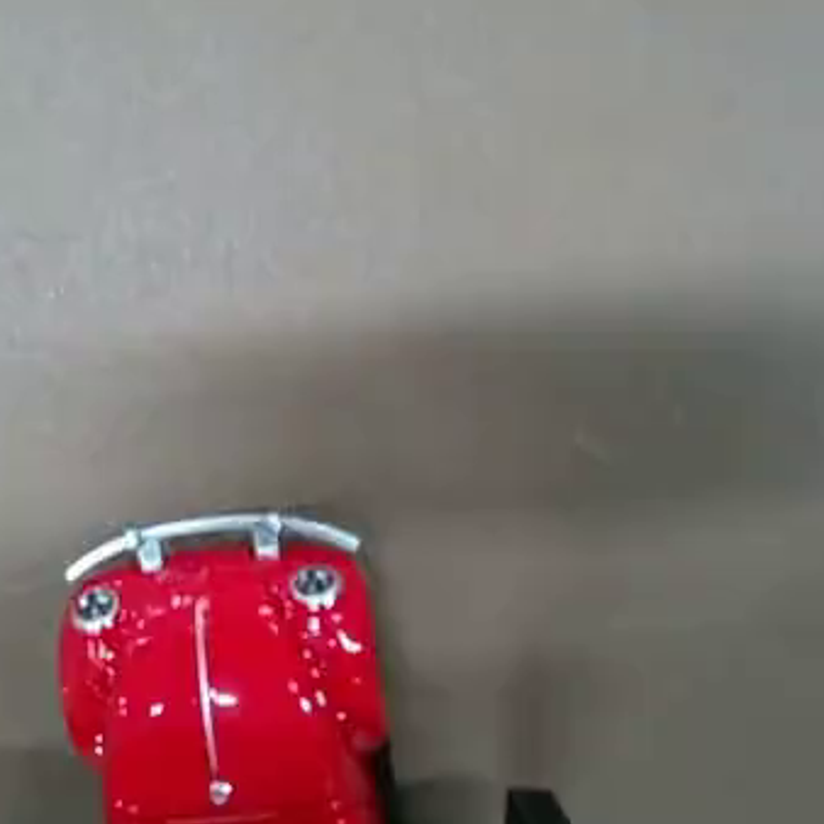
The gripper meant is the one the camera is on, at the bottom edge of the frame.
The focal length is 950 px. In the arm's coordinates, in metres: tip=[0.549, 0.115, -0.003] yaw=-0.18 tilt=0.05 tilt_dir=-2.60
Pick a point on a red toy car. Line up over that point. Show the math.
Red toy car: pixel (225, 776)
Where the gripper would land: (232, 802)
Error right in the image ≈ 0.003 m
Error up in the image ≈ 0.020 m
Image right, in the arm's axes = (cos(yaw), sin(yaw)) = (cos(-0.18), sin(-0.18)) = (0.984, -0.179)
Image up, in the arm's axes = (-sin(yaw), cos(yaw)) = (0.179, 0.984)
Move = error right · image right + error up · image up = 0.003 · (0.984, -0.179) + 0.020 · (0.179, 0.984) = (0.007, 0.019) m
Goal = tip + move = (0.549, 0.115) + (0.007, 0.019) = (0.556, 0.134) m
Distance to move = √(0.007² + 0.019²) = 0.02025 m
Lined up before moving (within 0.02 m)? 0.02025 ≥ 0.02, so no
